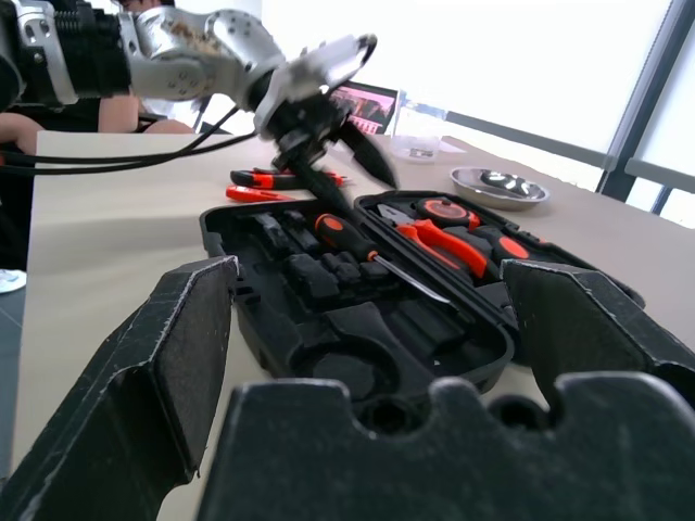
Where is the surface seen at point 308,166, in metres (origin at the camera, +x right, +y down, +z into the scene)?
(-0.028, -0.073, 0.348)

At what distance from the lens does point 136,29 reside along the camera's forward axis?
0.963 feet

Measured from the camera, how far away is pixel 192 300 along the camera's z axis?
72 millimetres

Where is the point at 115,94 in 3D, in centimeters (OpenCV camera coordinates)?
(-16.6, -11.8, 30.9)

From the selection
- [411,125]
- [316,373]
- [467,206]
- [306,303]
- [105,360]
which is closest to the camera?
[105,360]

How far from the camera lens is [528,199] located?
57.7cm

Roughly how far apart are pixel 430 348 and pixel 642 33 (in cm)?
83.0

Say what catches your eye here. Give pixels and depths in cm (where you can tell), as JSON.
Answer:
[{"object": "orange-and-black-handled screwdriver", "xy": [369, 252], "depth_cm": 34.5}, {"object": "orange-and-black utility knife", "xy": [286, 177]}, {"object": "slim orange tester screwdriver", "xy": [261, 195]}]

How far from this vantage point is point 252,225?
14.84 inches

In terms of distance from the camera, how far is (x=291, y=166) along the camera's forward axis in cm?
34.6

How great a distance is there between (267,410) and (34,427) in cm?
20.8

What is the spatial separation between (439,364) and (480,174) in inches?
18.36

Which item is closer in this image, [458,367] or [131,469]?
[131,469]

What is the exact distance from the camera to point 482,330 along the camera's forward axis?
0.27 meters

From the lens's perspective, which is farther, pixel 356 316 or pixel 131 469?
pixel 356 316

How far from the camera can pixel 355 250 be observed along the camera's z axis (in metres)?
0.35

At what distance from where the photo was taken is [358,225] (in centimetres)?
38.5
